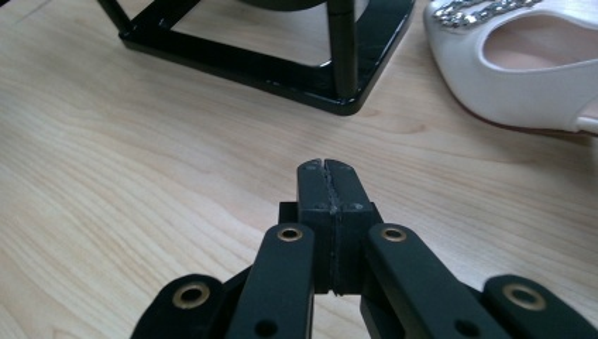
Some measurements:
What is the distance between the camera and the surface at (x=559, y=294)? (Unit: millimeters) 145mm
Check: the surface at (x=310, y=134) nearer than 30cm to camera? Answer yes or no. yes
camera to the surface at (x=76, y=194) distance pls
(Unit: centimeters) 23.0cm
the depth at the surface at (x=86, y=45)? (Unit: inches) 13.2in
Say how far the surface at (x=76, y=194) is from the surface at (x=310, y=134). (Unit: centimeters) 18.2cm
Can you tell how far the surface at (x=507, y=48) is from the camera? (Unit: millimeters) 207mm
